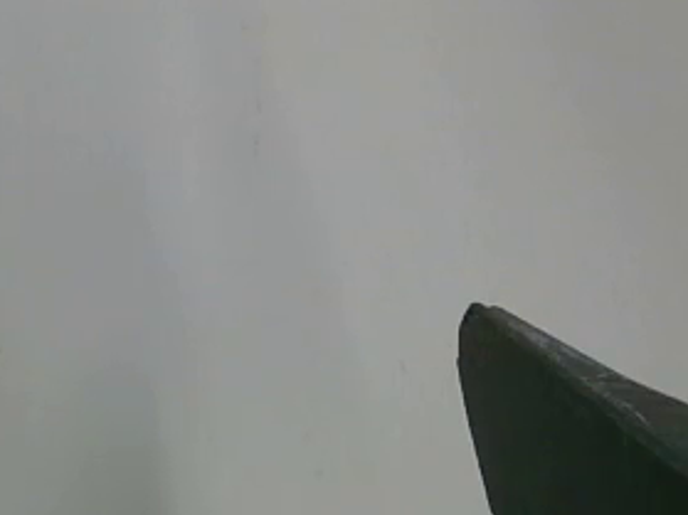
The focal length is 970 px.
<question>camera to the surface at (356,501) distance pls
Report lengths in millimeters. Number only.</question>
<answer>246</answer>
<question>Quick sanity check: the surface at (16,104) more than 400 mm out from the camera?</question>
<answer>No.</answer>
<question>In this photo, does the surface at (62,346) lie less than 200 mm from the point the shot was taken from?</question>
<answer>No.</answer>
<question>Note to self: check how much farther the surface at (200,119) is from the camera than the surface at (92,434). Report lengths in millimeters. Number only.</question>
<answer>72</answer>
